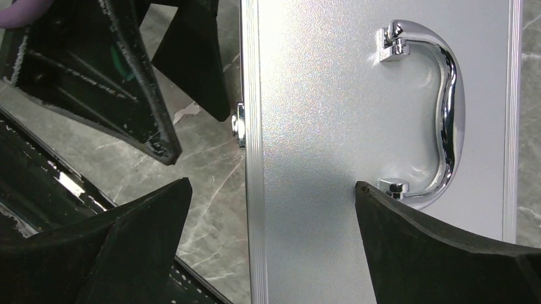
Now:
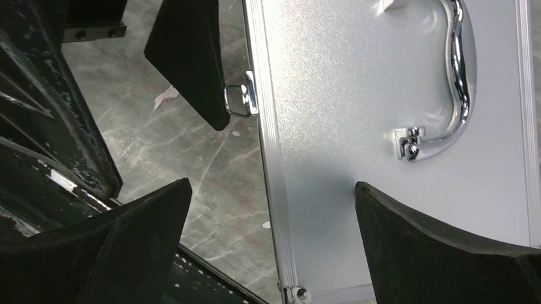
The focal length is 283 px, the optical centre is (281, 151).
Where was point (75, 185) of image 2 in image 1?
[82, 191]
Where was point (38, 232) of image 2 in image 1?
[37, 232]
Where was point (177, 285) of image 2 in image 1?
[173, 301]
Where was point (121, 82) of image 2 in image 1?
hidden
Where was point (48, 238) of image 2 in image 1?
on the gripper
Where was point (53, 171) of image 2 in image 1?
[62, 174]
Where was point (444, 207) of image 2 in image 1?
hidden
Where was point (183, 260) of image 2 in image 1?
[183, 277]
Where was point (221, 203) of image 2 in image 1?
[227, 224]
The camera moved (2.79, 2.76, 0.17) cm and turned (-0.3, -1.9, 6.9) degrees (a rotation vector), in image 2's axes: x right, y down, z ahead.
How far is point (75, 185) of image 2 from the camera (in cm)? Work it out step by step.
Same point in image 1: (82, 191)
Lens distortion: small
With the camera's turn undone = (82, 191) rotated by (0.3, 1.9, -6.9) degrees = (102, 211)
Parallax in x = 102 - 75 = 27 px
Pixels from centre = 102 - 281 = -179 px
Depth = (focal length · move right - pixels from centre · move ahead) / parallax = (283 · 2.79 - (-179) · 0.17) / 27 = (789.57 - (-30.43)) / 27 = 820 / 27 = 30.4 cm
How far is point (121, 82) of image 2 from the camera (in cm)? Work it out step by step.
Same point in image 1: hidden, so can't triangulate
Estimated depth ≈ 29.4 cm
